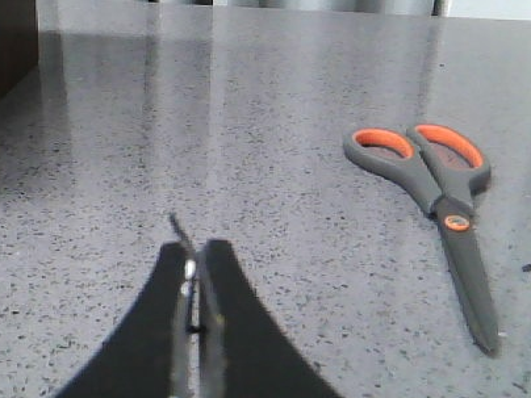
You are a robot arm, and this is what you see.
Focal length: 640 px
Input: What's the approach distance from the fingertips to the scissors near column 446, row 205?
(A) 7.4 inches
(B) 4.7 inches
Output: (A)
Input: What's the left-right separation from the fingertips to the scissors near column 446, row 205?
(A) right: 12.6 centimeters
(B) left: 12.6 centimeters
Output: (A)
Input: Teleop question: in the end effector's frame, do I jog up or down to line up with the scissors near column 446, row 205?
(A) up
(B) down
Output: (B)
